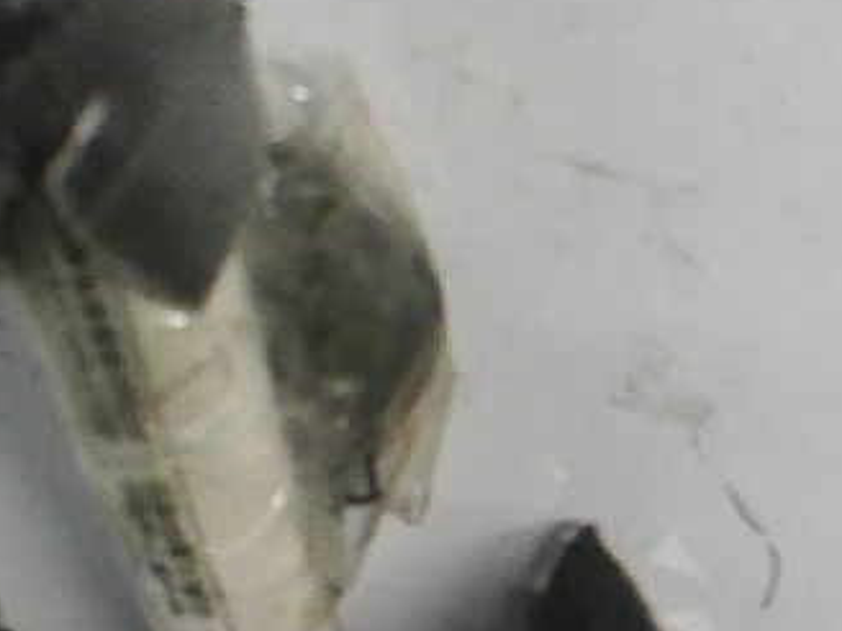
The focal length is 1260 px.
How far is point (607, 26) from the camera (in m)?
0.091
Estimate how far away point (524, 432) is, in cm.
11.0
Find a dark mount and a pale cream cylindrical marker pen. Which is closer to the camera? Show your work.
Dark mount: at (44, 21), depth ≈ 6.7 cm
Pale cream cylindrical marker pen: at (237, 583), depth ≈ 9.4 cm
Compare the depths: 6.7 < 9.4
Closer to the camera: dark mount
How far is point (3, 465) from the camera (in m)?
0.123
